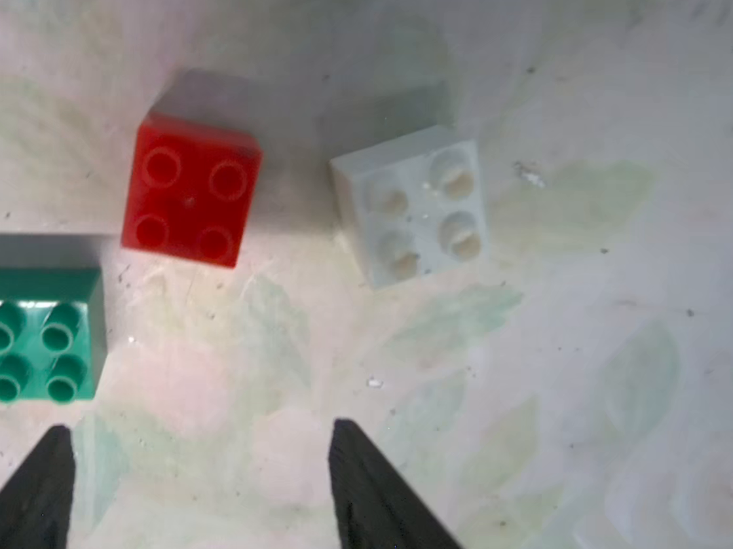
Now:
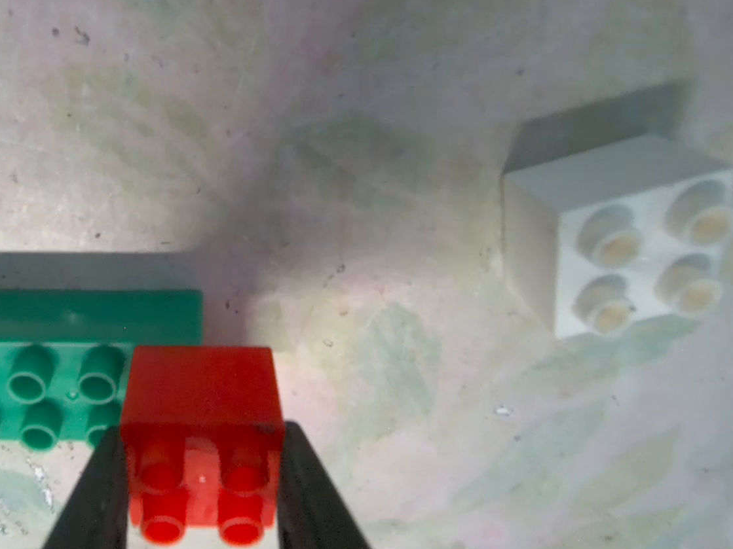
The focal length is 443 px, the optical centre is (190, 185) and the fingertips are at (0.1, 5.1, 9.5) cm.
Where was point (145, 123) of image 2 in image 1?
[41, 119]
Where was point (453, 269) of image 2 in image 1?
[305, 244]
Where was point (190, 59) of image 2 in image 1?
[73, 69]
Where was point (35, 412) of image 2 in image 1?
out of view
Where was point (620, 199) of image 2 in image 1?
[389, 165]
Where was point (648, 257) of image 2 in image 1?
[425, 215]
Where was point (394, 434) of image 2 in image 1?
[282, 408]
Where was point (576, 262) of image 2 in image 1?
[369, 220]
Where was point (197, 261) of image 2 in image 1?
[92, 240]
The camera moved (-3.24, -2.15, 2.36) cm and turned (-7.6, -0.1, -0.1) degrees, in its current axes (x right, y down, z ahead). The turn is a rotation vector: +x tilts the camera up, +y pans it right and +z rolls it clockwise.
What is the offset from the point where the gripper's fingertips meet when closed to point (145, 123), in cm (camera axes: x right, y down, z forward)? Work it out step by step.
In image 1: (41, 119)
Lens distortion: small
Without the rotation = (41, 119) rotated by (7.6, 0.1, 0.1) degrees = (38, 57)
Disparity in x = 38 - 145 = -107 px
Pixels from centre = 38 - 190 = -152 px
Depth = (focal length × move right - pixels from centre × move ahead) / disparity = (443 × (-3.24) - (-152) × 2.36) / (-107) = (-1435.32 - (-358.72)) / (-107) = -1076.6 / (-107) = 10.1 cm
Right of the camera = (x - centre x) × depth / focal length = (145 - 190) × 10.1 / 443 = -1.0 cm
Down from the camera = (y - centre y) × depth / focal length = (123 - 185) × 10.1 / 443 = -1.4 cm
From the fingertips = (right, down, depth) - fingertips = (-1.0, -1.4, 10.1) - (0.1, 5.1, 9.5) = (-1.1, -6.5, 0.6) cm
Would closing now pinch that exact spot? no
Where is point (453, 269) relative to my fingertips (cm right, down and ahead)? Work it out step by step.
In image 1: (305, 244)
Lens distortion: small
Without the rotation = (305, 244) rotated by (7.6, 0.1, 0.1) degrees = (305, 185)
Disparity in x = 305 - 453 = -148 px
Pixels from centre = 305 - 190 = 115 px
Depth = (focal length × move right - pixels from centre × move ahead) / disparity = (443 × (-3.24) - 115 × 2.36) / (-148) = (-1435.32 - 271.4) / (-148) = -1706.72 / (-148) = 11.5 cm
Right of the camera ≈ 6.8 cm
Down from the camera ≈ 2.0 cm
From the fingertips = (right, down, depth) - fingertips = (6.8, 2.0, 11.5) - (0.1, 5.1, 9.5) = (6.7, -3.1, 2.0) cm
Would closing now pinch that exact spot? no
